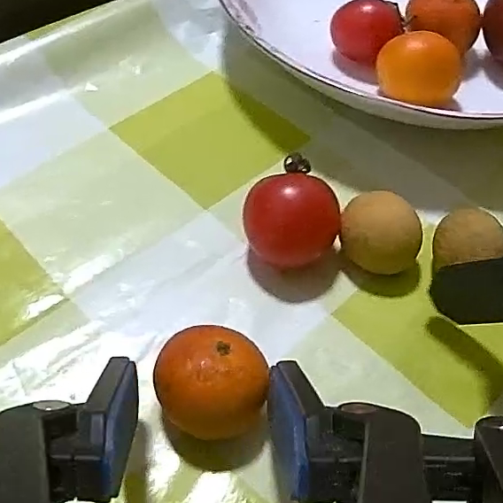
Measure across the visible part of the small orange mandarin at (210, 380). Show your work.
Physical size: about 2.7 cm
Edges: (196, 440), (224, 327)
Size in pixels = sqrt((224 - 196)^2 + (440 - 327)^2) = 116 px
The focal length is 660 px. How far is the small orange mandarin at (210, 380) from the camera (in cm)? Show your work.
Distance from the camera = focal length * physical size / size in pixels = 660 * 2.7 / 116 = 15.4 cm
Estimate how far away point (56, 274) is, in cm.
20.6
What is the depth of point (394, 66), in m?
0.24
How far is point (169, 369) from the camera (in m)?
0.15
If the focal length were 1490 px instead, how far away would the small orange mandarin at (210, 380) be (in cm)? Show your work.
Distance from the camera = focal length * physical size / size in pixels = 1490 * 2.7 / 116 = 34.7 cm
